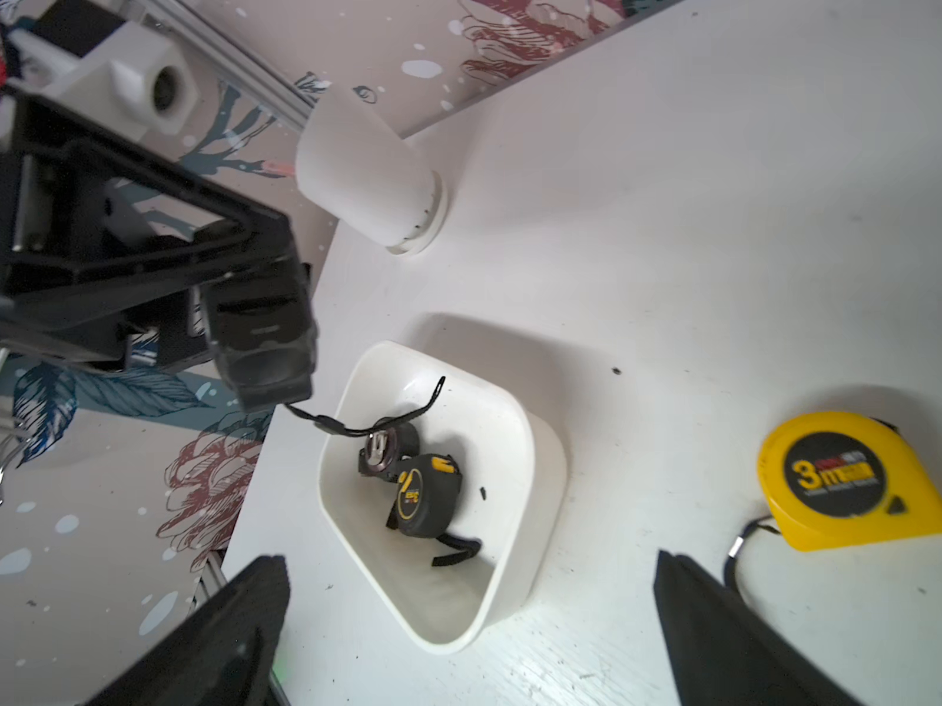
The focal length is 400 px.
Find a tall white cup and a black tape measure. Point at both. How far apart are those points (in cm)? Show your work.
Tall white cup: pixel (367, 177), depth ≈ 41.6 cm
Black tape measure: pixel (262, 342), depth ≈ 14.0 cm
Gap in the image plane ≈ 16.9 cm
Depth gap = 41.6 − 14.0 = 27.6 cm
Total distance = √(gap in the image plane² + depth gap²) = √(16.9² + 27.6²) = 32.4 cm
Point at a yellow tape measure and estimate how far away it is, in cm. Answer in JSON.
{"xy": [843, 483], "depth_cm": 17.6}
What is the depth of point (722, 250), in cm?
26.4
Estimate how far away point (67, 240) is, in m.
0.107
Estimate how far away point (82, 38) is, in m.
0.153
